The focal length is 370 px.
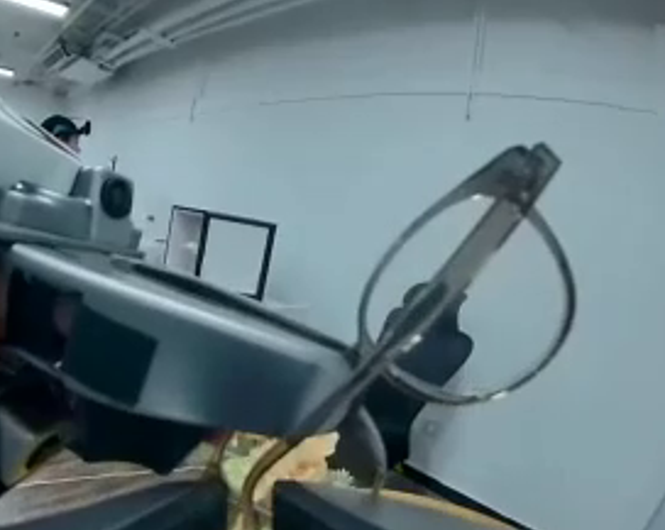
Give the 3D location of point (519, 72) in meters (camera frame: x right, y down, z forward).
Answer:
(0.991, -0.984, 1.794)

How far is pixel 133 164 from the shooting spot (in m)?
3.74

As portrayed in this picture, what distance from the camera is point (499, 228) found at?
0.351ft

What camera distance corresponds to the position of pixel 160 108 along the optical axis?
352.0 centimetres

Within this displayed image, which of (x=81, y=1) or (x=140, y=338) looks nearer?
(x=140, y=338)

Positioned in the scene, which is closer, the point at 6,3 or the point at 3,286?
the point at 3,286

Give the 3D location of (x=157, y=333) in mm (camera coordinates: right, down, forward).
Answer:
(-49, 19, 95)

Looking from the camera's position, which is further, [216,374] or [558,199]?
[558,199]

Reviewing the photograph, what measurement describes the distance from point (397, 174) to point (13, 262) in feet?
7.08

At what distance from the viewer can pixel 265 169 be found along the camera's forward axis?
2.67 metres

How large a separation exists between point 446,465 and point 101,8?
5090 millimetres

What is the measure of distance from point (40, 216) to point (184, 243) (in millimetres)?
2190

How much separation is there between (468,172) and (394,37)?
995 millimetres

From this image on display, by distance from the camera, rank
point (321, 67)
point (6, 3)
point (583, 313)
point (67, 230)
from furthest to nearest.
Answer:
1. point (6, 3)
2. point (321, 67)
3. point (583, 313)
4. point (67, 230)

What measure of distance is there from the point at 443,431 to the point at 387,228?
115.2cm

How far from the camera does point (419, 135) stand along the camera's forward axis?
2.07 meters

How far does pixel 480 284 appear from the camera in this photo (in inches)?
73.12

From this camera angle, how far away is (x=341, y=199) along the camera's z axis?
231.9cm

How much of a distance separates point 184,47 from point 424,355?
371.9 centimetres

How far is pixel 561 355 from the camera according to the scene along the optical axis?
1627mm

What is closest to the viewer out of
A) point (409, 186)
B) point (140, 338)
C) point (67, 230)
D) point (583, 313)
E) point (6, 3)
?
point (140, 338)

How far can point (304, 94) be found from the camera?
8.258ft

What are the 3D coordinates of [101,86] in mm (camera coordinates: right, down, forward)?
(-3266, -2763, 4512)
